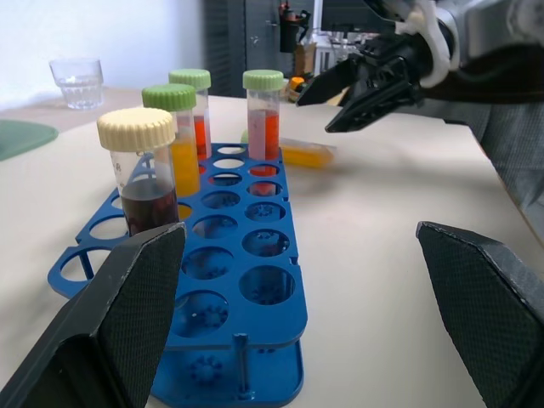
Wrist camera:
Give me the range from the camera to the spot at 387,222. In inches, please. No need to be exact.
The depth is 12 in.

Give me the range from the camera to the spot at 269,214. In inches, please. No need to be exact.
The depth is 9 in.

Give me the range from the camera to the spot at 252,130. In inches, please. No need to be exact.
The depth is 12 in.

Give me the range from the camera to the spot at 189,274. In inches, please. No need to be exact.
The depth is 7 in.

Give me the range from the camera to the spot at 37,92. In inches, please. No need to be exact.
The depth is 28 in.

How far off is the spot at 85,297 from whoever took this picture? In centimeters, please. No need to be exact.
6 cm, roughly.

